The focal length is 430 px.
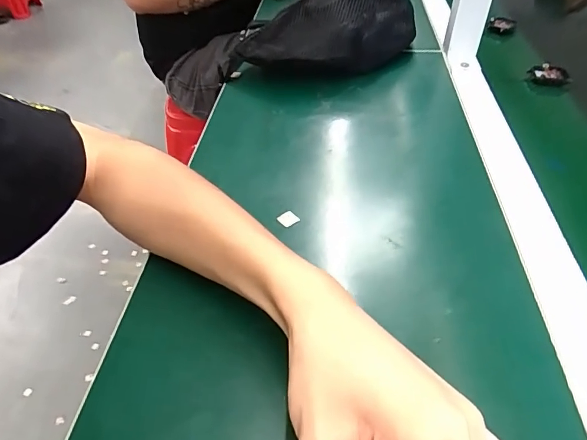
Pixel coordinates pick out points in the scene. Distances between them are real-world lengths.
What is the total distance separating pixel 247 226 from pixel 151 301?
10.0 cm

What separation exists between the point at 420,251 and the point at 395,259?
1.72 inches

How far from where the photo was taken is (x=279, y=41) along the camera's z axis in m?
0.558

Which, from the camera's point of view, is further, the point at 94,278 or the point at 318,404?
the point at 94,278

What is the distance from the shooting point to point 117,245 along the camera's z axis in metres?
1.362

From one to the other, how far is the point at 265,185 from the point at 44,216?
189mm

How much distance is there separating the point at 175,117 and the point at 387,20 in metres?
0.746

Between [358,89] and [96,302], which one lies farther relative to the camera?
[96,302]

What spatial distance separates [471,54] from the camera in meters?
0.570

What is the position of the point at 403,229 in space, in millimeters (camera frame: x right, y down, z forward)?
(185, 15, 727)

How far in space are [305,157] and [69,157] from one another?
0.701 ft

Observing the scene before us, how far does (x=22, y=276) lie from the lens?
125.0 centimetres

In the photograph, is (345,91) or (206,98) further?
(206,98)

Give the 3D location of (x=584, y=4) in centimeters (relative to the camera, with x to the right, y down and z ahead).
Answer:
(120.9, -89.6, 179.9)

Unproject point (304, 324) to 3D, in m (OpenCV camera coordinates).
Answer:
(0.006, 0.055, 0.226)

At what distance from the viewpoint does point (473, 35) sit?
56.0 centimetres

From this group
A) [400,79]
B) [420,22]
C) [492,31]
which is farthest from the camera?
[420,22]

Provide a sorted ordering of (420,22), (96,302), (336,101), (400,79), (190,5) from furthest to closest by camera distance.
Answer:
(96,302)
(420,22)
(190,5)
(400,79)
(336,101)

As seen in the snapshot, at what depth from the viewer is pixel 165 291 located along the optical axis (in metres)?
0.321

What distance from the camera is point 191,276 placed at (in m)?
0.321

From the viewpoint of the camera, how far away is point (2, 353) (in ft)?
3.675

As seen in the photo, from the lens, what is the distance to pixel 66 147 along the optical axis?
0.331m

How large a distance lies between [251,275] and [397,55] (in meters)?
0.460
